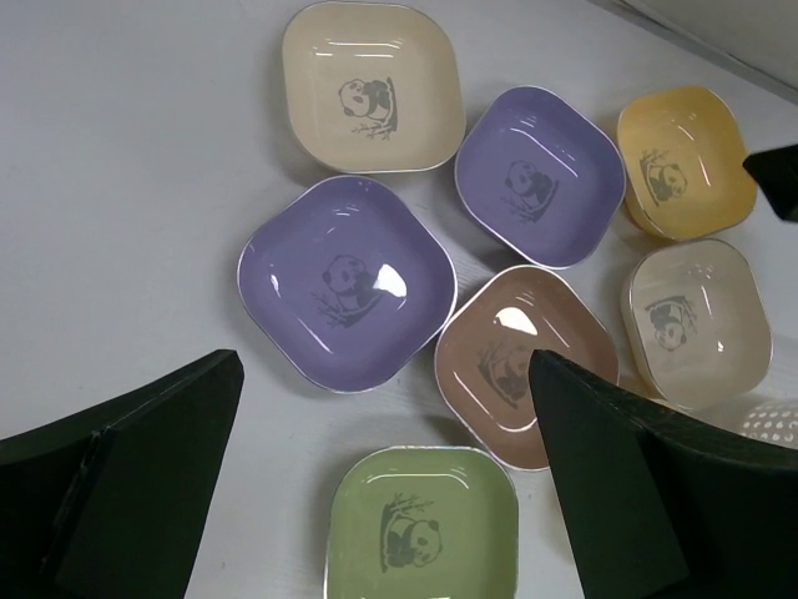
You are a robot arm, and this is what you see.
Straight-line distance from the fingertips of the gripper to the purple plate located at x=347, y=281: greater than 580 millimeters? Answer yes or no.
No
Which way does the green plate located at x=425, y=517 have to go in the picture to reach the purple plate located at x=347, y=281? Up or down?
Up
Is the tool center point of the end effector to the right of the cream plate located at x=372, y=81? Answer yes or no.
Yes
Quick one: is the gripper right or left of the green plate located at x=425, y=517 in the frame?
Left
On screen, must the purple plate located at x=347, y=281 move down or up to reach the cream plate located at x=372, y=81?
Up
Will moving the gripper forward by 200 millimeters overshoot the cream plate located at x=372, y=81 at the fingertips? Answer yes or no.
No
